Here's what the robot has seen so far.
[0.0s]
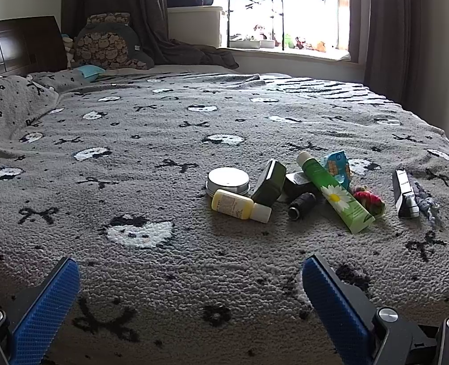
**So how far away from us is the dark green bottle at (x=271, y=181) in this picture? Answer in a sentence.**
The dark green bottle at (x=271, y=181) appears at a camera distance of 382 millimeters.

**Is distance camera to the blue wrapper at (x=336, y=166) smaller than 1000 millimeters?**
yes

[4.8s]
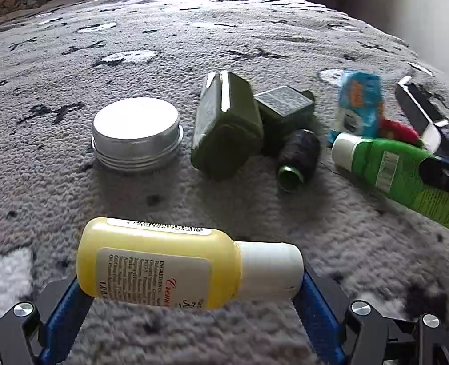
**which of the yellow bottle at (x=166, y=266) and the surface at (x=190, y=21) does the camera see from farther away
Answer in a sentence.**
Between the yellow bottle at (x=166, y=266) and the surface at (x=190, y=21), the object deeper in the scene is the surface at (x=190, y=21).

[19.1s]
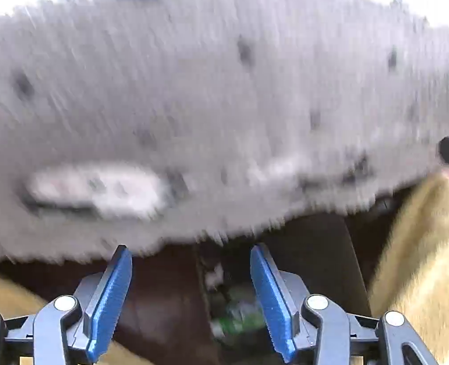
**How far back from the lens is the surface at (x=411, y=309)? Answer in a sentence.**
From the viewpoint of this photo, the surface at (x=411, y=309) is 264 millimeters away.

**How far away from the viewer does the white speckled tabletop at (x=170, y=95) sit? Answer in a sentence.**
The estimated depth of the white speckled tabletop at (x=170, y=95) from the camera is 124 millimeters.

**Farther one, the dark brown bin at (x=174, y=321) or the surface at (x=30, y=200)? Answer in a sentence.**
Of the dark brown bin at (x=174, y=321) and the surface at (x=30, y=200), the one sitting further away is the dark brown bin at (x=174, y=321).

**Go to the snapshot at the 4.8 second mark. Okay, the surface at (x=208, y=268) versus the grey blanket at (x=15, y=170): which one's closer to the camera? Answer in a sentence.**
Out of the surface at (x=208, y=268) and the grey blanket at (x=15, y=170), closest to the camera is the surface at (x=208, y=268).

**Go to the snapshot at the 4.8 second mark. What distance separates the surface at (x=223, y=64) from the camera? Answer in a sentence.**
The camera sees the surface at (x=223, y=64) at a depth of 336 millimeters.

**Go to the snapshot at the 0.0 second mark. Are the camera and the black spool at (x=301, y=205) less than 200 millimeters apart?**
no

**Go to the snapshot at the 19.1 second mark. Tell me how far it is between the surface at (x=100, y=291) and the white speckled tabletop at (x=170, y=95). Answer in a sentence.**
Measured in 3D, the distance from the surface at (x=100, y=291) to the white speckled tabletop at (x=170, y=95) is 91 millimeters.

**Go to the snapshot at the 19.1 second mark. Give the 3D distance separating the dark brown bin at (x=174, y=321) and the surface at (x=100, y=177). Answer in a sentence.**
A straight line from the dark brown bin at (x=174, y=321) to the surface at (x=100, y=177) would be 355 millimeters long.

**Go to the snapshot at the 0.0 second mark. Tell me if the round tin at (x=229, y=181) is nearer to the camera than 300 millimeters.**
no

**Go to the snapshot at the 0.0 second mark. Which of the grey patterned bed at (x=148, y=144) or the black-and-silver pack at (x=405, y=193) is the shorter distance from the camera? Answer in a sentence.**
In the depth comparison of the grey patterned bed at (x=148, y=144) and the black-and-silver pack at (x=405, y=193), the closer one is the black-and-silver pack.

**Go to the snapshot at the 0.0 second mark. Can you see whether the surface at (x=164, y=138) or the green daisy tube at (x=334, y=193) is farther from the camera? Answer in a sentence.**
Of the surface at (x=164, y=138) and the green daisy tube at (x=334, y=193), the one with the larger depth is the surface at (x=164, y=138).

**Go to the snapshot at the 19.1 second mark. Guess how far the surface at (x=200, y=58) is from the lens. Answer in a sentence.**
The surface at (x=200, y=58) has a depth from the camera of 117 millimeters.

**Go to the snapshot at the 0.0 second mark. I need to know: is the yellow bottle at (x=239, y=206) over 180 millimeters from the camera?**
yes

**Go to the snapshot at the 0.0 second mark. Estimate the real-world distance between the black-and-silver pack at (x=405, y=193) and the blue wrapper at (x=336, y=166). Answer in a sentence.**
The real-world distance between the black-and-silver pack at (x=405, y=193) and the blue wrapper at (x=336, y=166) is approximately 134 millimeters.

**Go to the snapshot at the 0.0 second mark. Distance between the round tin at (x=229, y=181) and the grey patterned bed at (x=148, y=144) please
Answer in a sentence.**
Taking depth into account, the round tin at (x=229, y=181) and the grey patterned bed at (x=148, y=144) are 285 millimeters apart.

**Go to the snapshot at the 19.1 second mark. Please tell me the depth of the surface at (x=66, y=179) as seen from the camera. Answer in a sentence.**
The range from the camera to the surface at (x=66, y=179) is 140 millimeters.

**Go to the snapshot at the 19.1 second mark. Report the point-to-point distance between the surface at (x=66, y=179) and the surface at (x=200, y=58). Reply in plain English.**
Straight-line distance, the surface at (x=66, y=179) to the surface at (x=200, y=58): 101 millimeters.

